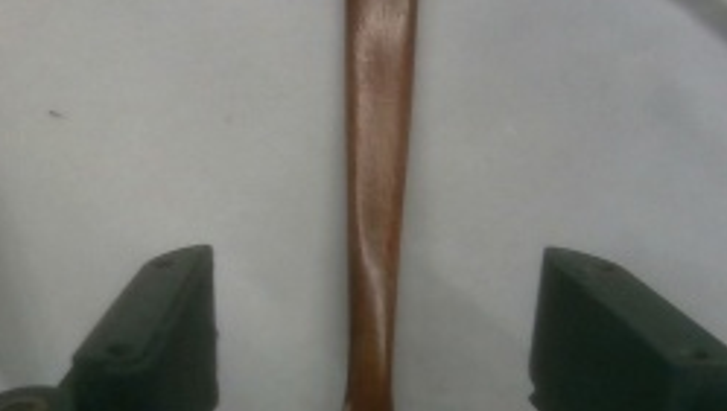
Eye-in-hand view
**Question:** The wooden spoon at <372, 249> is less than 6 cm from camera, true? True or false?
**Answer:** false

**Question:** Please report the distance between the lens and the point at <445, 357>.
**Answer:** ~13.4 cm

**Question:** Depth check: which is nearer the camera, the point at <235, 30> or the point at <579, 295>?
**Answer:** the point at <579, 295>

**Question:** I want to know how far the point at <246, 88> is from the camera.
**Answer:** ~14.3 cm

